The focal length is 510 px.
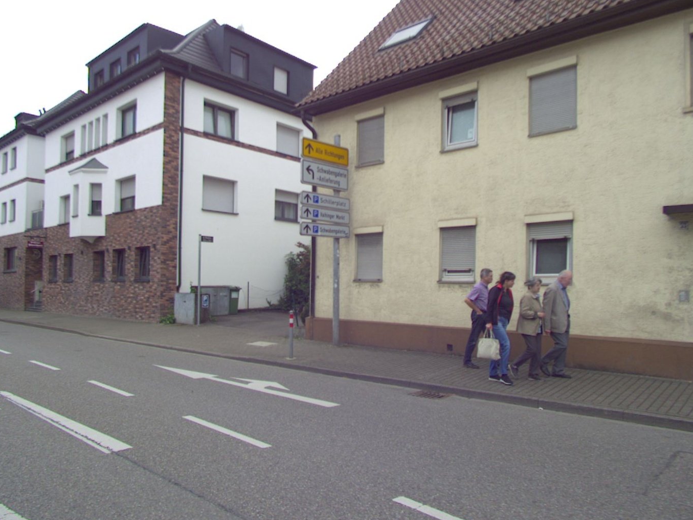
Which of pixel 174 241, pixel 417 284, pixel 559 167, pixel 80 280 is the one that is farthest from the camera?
pixel 80 280

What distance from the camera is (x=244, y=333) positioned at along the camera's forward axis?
45.9ft

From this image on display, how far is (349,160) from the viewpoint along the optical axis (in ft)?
41.3

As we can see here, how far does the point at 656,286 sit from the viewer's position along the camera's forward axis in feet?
28.2

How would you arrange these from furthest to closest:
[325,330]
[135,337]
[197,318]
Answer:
[197,318] → [135,337] → [325,330]

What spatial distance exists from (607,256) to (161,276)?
561 inches

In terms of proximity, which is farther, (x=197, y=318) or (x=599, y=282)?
(x=197, y=318)

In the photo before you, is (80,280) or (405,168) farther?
(80,280)

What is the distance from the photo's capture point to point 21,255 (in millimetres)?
27444

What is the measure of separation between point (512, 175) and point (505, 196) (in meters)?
0.40

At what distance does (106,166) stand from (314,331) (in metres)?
13.5

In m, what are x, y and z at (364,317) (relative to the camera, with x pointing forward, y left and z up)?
(12.09, -0.42, -1.31)

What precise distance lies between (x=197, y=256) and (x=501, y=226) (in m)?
12.5

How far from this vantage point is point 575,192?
30.9 ft

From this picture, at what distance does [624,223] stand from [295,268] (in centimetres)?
1496

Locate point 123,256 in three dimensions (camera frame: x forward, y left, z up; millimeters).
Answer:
(20118, 9092, 123)

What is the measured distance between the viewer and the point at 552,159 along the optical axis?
971 cm

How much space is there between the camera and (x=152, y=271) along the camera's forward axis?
18312 mm

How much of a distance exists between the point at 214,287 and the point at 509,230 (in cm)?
1144

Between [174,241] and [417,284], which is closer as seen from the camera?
[417,284]

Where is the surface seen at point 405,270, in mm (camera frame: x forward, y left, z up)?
(11517, -1288, -229)

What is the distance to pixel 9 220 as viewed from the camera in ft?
95.2

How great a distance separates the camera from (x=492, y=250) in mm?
10288
